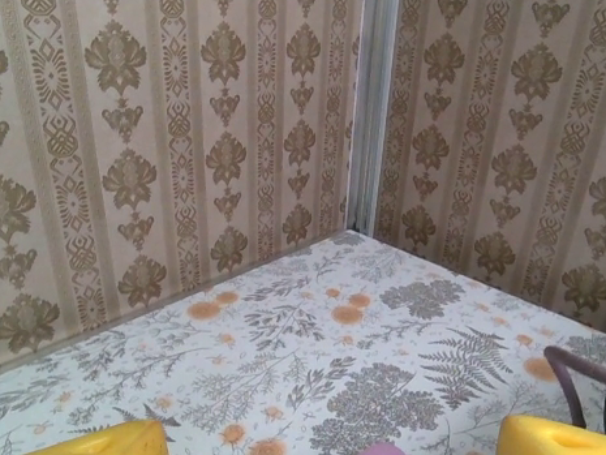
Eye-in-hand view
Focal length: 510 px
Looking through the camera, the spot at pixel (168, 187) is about 26 inches away.
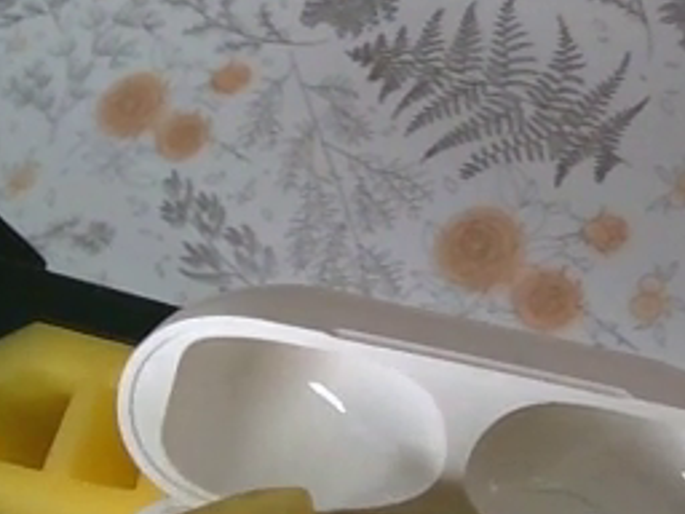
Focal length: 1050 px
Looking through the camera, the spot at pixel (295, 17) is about 22 inches away.
